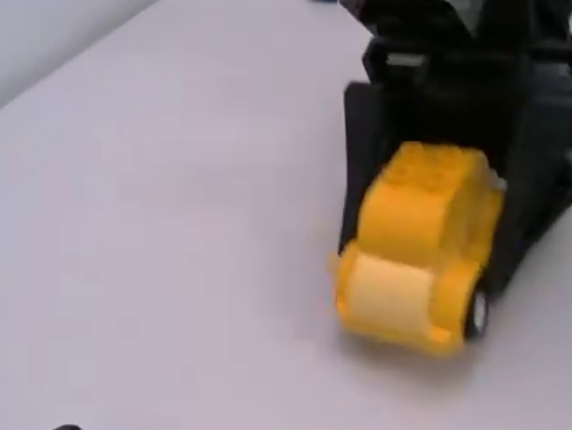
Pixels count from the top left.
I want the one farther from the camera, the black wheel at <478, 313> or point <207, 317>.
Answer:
Point <207, 317>.
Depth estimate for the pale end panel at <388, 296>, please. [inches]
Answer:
About 7.8 in.
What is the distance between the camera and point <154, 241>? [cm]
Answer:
About 31.6 cm.
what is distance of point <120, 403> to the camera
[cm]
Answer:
About 23.6 cm.
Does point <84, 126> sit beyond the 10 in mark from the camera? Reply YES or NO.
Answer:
YES.
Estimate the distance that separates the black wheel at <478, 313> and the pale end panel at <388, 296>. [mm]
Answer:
About 36 mm.
